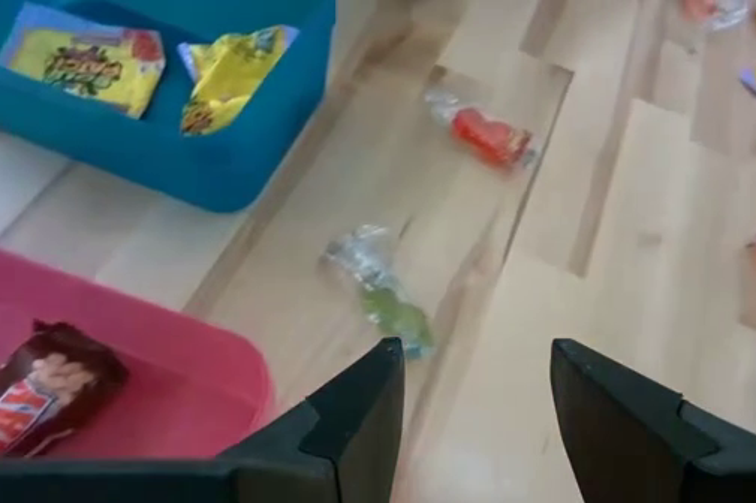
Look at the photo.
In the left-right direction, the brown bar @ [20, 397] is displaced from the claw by 15.7 cm left.
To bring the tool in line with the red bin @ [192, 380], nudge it left.
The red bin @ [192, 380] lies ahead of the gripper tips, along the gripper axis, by 8.2 cm.
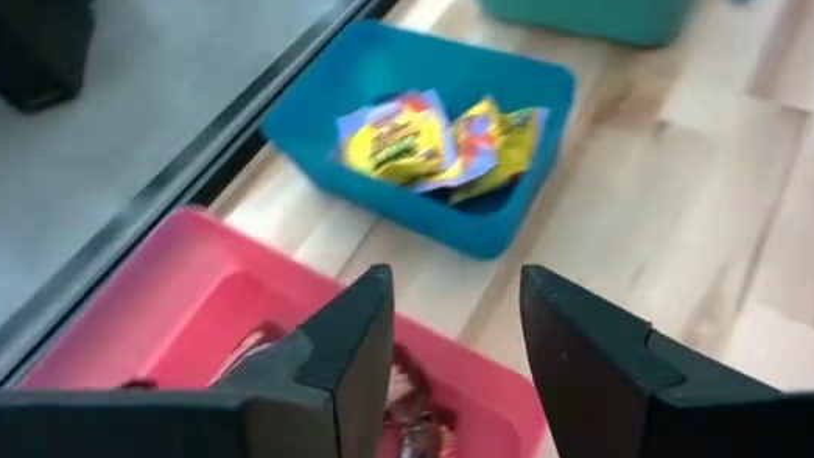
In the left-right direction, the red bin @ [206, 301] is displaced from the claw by 15.6 cm left.
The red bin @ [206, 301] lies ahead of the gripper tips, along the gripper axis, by 21.0 cm.
